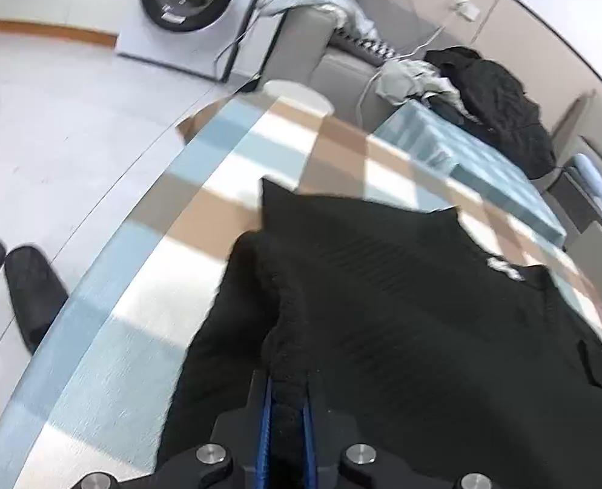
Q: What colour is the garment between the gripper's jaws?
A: The garment is black.
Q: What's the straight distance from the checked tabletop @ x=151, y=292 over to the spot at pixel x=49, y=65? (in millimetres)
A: They're about 2065 mm apart.
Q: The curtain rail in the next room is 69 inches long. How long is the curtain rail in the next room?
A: 69 inches
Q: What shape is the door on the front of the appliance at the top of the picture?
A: The door is round.
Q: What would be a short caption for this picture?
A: Gripper holding dark clothing on a table
